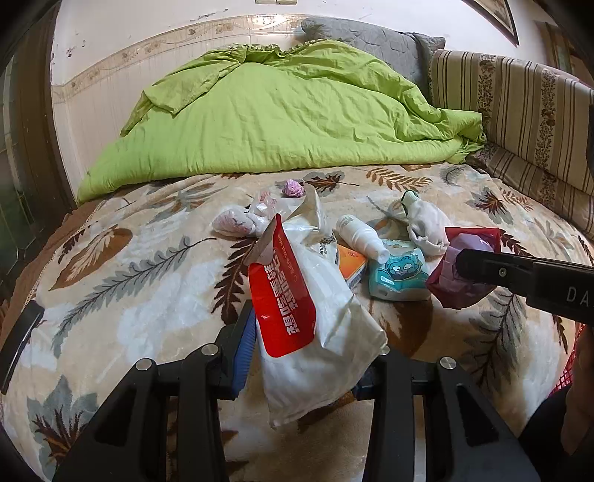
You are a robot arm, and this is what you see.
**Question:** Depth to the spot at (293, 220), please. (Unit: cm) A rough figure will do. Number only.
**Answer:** 12

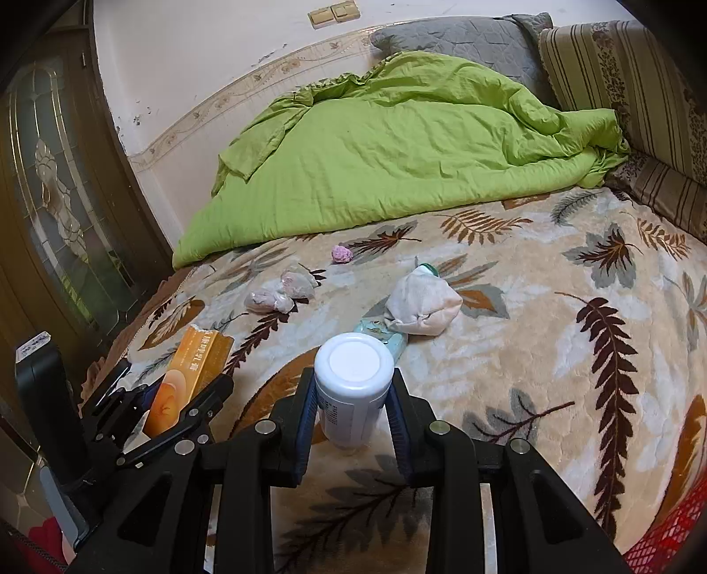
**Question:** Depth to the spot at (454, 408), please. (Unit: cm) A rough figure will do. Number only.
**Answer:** 18

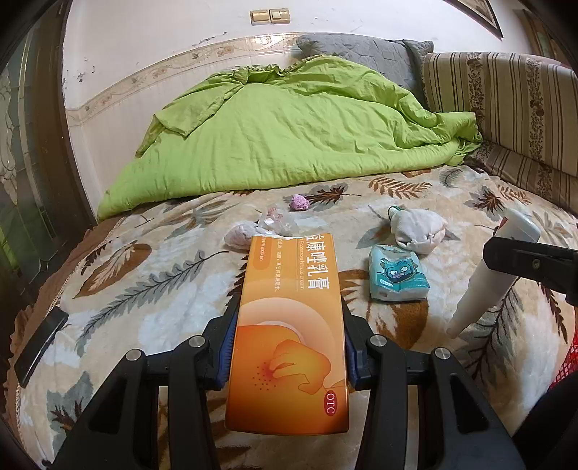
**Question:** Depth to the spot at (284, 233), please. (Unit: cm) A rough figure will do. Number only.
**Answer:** 30

